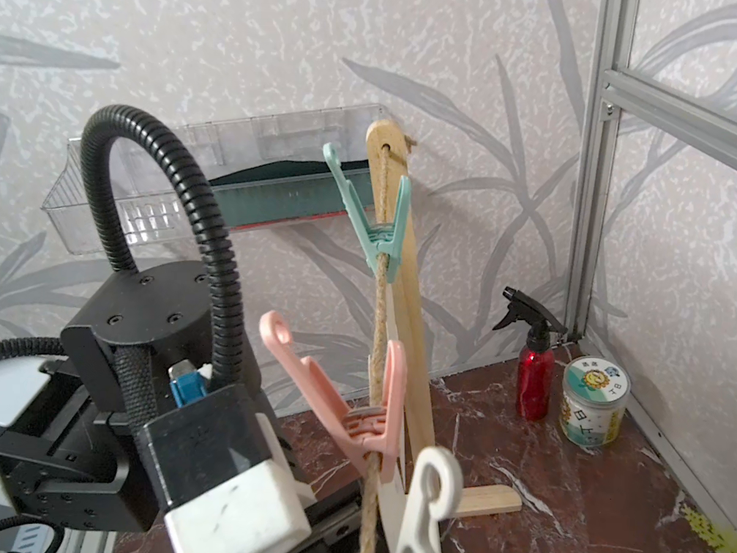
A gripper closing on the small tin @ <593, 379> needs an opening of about 77 millimeters.
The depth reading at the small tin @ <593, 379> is 653 millimeters.
